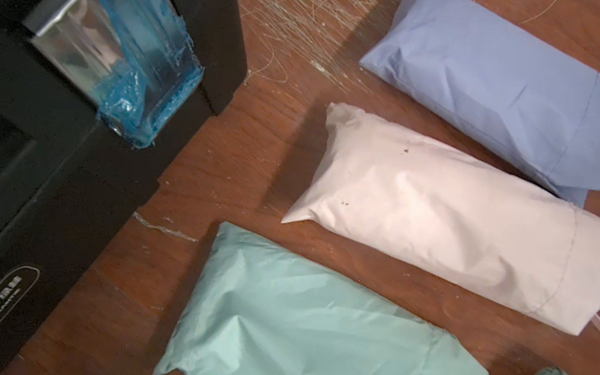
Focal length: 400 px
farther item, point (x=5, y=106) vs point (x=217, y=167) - Point (x=217, y=167)
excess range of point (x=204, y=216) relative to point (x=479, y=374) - 6 cm
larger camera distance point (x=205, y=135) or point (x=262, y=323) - Point (x=205, y=135)
